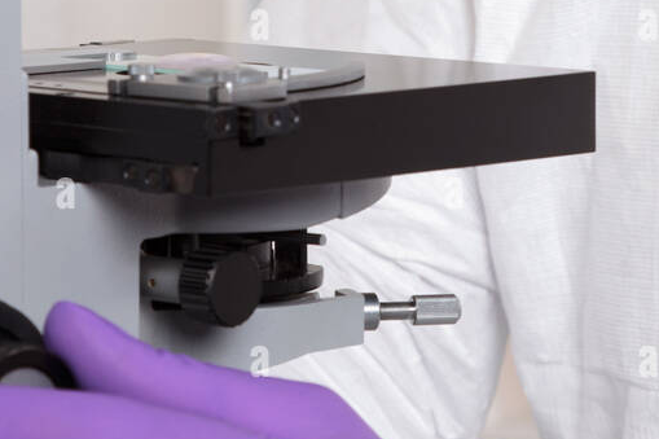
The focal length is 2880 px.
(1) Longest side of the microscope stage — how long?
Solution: Approx. 14.6 cm.
